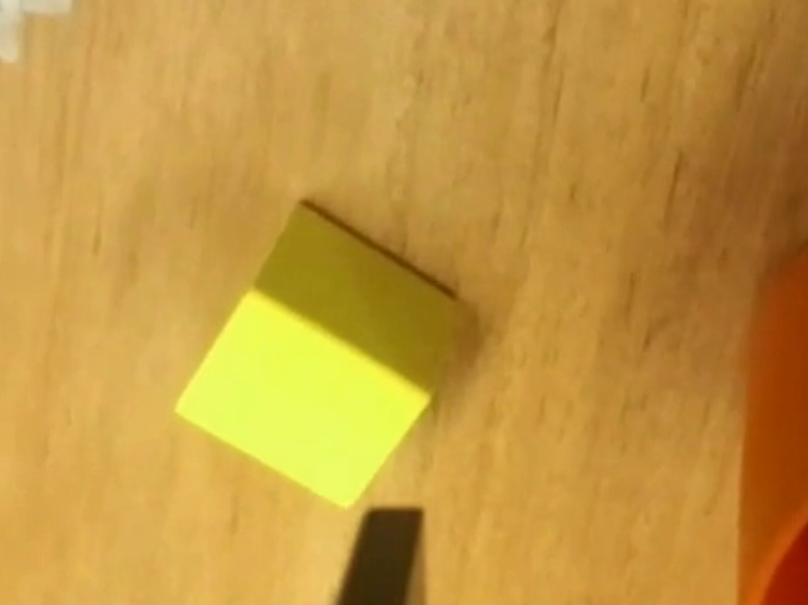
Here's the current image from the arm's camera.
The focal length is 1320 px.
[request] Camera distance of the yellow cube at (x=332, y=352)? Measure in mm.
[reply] 210
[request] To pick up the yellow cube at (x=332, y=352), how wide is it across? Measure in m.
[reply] 0.034
